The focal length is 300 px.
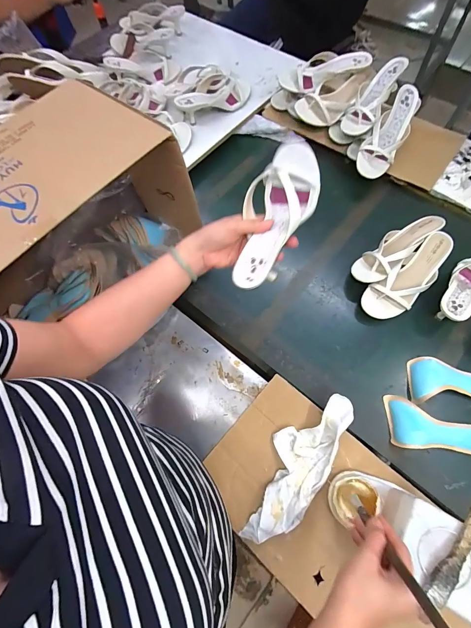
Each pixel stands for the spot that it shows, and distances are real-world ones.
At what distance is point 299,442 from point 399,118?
32.73 inches

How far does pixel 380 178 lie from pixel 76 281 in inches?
30.58

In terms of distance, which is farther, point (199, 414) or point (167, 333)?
point (167, 333)

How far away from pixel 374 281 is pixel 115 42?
1303 millimetres

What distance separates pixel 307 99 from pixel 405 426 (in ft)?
2.806

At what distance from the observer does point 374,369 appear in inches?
23.25

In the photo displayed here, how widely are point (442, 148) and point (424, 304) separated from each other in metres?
0.618

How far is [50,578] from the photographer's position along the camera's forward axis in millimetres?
155

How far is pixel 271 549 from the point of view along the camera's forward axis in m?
0.474

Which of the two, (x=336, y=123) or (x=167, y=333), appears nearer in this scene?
(x=167, y=333)

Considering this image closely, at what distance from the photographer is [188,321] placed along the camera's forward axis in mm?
644

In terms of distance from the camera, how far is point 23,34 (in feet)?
3.059

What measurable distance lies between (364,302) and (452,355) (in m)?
0.202

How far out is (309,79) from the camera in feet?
2.747

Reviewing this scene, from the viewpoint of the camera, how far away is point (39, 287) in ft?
2.097

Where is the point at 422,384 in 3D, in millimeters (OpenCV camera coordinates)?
(354, 133, 542)

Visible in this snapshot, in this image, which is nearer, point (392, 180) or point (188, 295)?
point (188, 295)

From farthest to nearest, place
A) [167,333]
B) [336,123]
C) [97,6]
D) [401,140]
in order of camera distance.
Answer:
[97,6], [336,123], [401,140], [167,333]

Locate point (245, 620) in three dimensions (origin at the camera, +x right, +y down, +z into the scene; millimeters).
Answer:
(35, 1058, 1003)

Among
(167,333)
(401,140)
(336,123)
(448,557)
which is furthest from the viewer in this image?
(336,123)

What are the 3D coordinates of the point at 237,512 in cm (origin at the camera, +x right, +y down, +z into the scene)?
(0.4, 33.1, 48.8)

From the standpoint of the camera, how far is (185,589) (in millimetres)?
205

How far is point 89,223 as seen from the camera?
0.612 m
